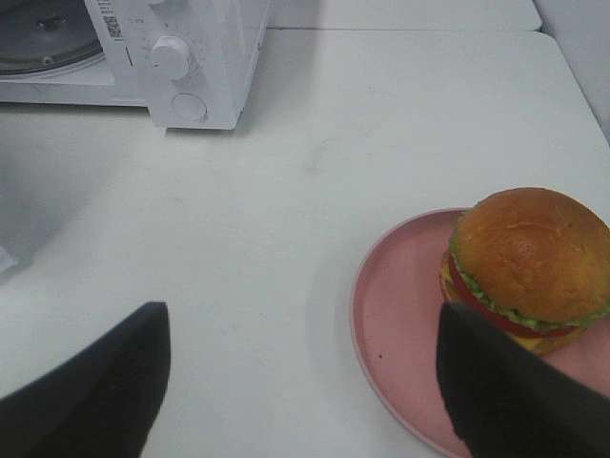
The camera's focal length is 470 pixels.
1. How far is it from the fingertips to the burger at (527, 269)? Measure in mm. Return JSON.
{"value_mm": 234}
